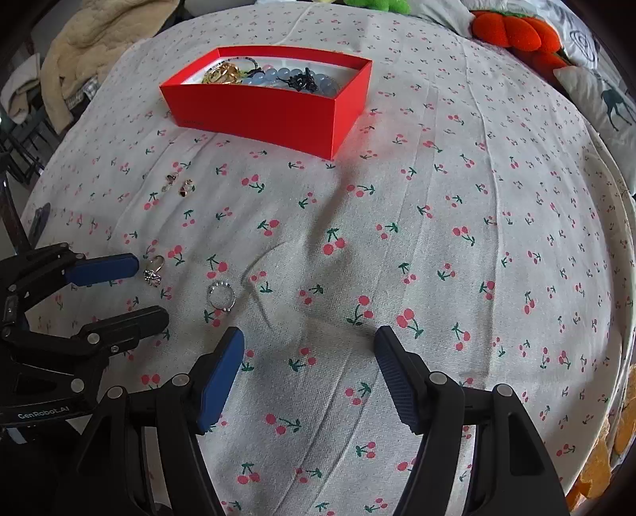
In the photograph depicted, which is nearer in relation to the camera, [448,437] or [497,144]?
[448,437]

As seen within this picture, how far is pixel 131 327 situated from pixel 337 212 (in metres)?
0.141

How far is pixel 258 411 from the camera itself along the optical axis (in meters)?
0.111

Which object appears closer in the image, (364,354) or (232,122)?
(364,354)

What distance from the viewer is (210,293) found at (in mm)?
135

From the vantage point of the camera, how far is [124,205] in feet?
0.549

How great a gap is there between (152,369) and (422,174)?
22.7cm

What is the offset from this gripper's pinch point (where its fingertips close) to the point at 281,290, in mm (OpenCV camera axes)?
(-18, -24, 6)

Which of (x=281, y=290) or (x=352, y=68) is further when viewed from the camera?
(x=352, y=68)

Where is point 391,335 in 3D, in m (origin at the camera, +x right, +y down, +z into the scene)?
(0.037, 0.032, 0.107)

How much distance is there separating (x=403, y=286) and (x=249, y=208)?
0.368ft

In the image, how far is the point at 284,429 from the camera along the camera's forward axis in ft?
0.348

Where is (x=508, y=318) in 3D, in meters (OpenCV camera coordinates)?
(0.134, 0.035, 0.123)

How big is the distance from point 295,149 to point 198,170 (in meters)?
0.083

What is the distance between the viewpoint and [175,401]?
0.202 feet

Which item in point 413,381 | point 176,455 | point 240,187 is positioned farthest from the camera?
point 240,187

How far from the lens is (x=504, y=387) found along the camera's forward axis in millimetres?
61

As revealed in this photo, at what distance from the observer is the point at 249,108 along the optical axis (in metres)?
0.155

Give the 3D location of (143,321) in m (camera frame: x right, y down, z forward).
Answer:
(-0.091, 0.029, 0.107)

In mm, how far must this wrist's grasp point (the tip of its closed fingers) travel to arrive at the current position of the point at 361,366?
31

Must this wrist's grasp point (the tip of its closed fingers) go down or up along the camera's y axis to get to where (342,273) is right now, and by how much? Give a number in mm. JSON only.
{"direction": "up", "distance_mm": 33}

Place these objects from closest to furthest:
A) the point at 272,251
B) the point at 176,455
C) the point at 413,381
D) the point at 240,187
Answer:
the point at 176,455
the point at 413,381
the point at 272,251
the point at 240,187

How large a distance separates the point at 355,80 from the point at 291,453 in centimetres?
23.9

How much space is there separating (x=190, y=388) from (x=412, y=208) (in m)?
0.160

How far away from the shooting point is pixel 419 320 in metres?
0.126

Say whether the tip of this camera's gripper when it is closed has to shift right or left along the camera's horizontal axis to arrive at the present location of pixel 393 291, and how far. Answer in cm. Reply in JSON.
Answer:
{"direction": "right", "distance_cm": 4.6}

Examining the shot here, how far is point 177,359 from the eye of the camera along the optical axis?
11.7 centimetres
